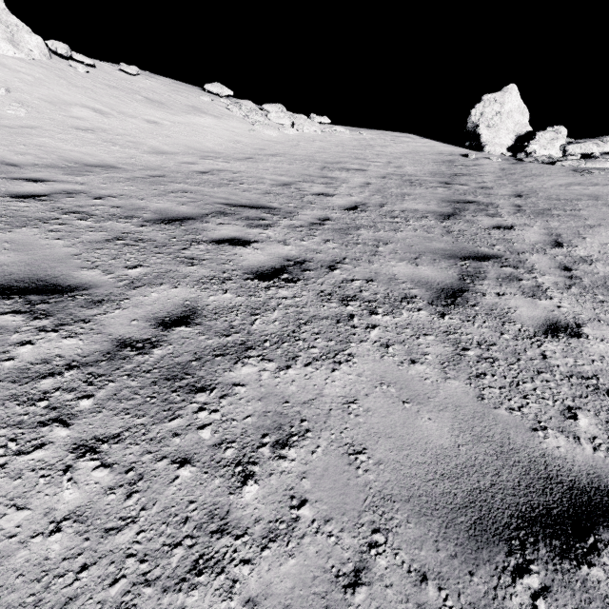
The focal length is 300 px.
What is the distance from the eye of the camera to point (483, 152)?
1522 centimetres

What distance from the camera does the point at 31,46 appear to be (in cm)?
1159

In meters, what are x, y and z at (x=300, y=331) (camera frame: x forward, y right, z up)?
(2.74, -0.04, -0.24)

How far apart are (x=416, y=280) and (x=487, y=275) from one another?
4.01 feet

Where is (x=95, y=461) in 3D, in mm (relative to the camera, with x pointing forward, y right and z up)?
(1535, -1053, -794)

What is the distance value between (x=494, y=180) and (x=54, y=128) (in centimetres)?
1394

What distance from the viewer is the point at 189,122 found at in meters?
12.5

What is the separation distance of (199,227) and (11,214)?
2303 millimetres

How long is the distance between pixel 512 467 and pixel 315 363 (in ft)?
4.52

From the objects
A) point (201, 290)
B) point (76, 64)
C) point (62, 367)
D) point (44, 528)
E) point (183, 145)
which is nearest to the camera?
point (44, 528)

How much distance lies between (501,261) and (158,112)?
44.6ft

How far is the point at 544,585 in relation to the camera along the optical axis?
1.32 m

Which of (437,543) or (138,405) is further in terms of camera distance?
(138,405)

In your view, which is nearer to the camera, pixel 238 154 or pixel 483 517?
pixel 483 517

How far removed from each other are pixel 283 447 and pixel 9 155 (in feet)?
27.4

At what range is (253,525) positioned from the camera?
54.2 inches

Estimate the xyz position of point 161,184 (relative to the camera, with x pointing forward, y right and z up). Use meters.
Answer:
(6.46, -3.04, 2.55)

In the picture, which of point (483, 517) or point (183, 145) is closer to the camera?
point (483, 517)

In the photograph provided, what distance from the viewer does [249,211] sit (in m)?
5.70

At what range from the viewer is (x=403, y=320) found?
10.3 ft

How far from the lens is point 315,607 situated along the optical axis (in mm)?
1167

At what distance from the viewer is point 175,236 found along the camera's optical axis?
4.20 m

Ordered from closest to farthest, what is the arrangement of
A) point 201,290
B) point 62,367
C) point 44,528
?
1. point 44,528
2. point 62,367
3. point 201,290
